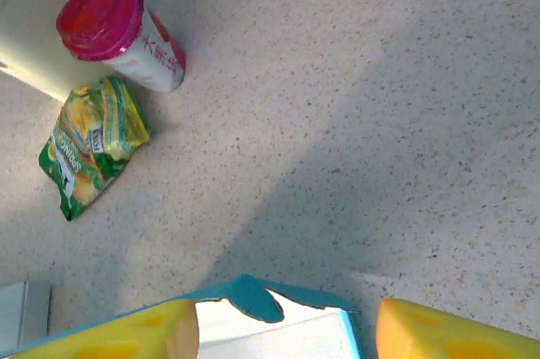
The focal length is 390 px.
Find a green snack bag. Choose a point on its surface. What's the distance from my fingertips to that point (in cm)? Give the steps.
Where the fingertips would meet: at (286, 319), depth ≈ 9.3 cm
Green snack bag: at (100, 129), depth ≈ 40.0 cm
Ahead = object depth - fingertip depth = 40.0 - 9.3 = 30.7 cm
Right of the fingertips ≈ -18.6 cm
Down from the fingertips ≈ -8.0 cm
Distance = √(ahead² + right² + down²) = √(30.7² + (-18.6)² + (-8.0)²) = 36.8 cm
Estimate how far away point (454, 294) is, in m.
0.267
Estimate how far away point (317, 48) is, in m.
0.385
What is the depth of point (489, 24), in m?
0.320
